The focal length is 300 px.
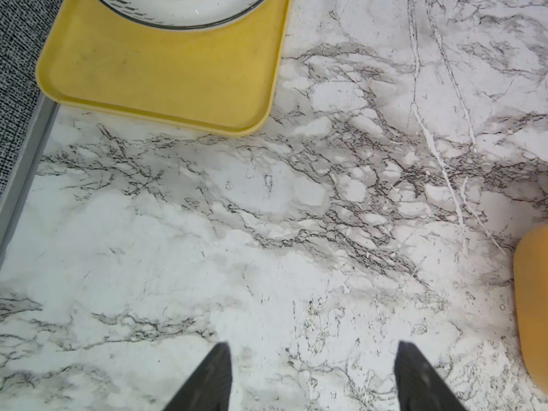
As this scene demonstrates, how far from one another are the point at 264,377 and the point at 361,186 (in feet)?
0.576

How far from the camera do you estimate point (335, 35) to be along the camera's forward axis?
1.022 ft

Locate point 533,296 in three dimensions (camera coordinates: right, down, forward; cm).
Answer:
(21.5, 7.0, 23.1)

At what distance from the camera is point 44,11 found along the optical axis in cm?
35.0

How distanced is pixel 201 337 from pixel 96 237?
121mm

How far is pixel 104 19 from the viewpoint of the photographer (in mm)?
314

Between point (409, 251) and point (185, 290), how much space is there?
7.94 inches

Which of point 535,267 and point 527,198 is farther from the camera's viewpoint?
point 527,198

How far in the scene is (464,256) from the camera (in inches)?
10.56

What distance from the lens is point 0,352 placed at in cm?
27.0

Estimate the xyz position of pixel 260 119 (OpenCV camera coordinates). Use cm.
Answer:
(-1.1, -7.9, 29.2)

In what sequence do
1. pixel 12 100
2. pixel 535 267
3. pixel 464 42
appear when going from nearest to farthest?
1. pixel 535 267
2. pixel 464 42
3. pixel 12 100

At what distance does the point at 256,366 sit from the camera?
0.853ft

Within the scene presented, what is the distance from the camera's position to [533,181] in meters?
0.278

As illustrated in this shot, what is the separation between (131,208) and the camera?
0.286 meters

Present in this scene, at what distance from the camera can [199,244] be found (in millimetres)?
278

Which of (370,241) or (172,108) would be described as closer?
(370,241)

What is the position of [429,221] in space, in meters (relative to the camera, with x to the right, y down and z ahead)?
(0.150, 0.015, 0.275)

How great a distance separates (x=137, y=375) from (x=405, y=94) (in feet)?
1.117

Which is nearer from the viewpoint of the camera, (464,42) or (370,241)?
(370,241)

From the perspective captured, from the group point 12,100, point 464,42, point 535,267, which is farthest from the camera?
point 12,100

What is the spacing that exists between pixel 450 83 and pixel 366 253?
0.643 ft

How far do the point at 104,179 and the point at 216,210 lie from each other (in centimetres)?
10.3
